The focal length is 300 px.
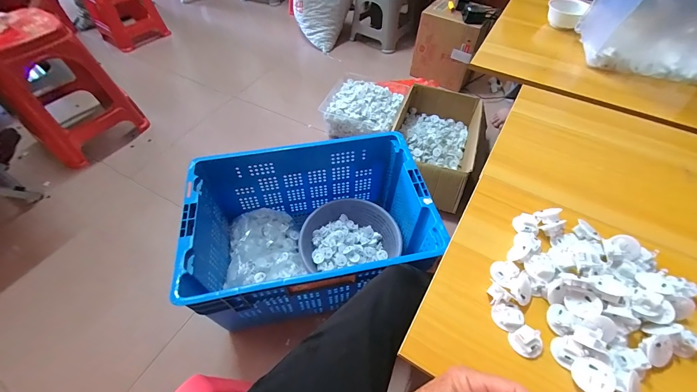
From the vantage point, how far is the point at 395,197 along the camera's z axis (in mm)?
920

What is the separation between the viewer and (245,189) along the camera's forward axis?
0.91 m

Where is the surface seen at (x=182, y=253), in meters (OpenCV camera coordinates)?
(-0.350, 0.120, 0.642)

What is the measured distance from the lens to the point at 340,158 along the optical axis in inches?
35.43

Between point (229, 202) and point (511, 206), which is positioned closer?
point (511, 206)

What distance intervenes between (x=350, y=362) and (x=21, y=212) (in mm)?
1399

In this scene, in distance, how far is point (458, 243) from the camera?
40.2 cm

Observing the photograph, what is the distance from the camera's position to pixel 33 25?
0.93 m

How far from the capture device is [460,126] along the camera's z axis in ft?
4.32

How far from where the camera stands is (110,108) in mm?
1141

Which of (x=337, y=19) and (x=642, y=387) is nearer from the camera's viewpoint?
(x=642, y=387)

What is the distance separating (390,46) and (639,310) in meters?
1.68

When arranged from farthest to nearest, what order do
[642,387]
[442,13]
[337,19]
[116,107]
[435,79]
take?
[337,19] > [435,79] > [442,13] > [116,107] > [642,387]

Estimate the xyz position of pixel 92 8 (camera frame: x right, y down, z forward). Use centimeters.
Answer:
(-126.7, -93.0, 150.9)

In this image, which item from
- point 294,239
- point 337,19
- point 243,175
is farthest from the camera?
point 337,19

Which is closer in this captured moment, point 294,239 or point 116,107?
point 294,239

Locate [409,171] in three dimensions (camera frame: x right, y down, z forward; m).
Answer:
(0.157, -0.064, 0.791)

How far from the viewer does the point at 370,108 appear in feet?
3.95

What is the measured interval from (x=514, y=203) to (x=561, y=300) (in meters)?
0.15

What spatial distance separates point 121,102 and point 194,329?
876mm

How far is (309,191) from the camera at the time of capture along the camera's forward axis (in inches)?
38.88

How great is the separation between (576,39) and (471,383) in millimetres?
1001

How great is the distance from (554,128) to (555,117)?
0.111ft
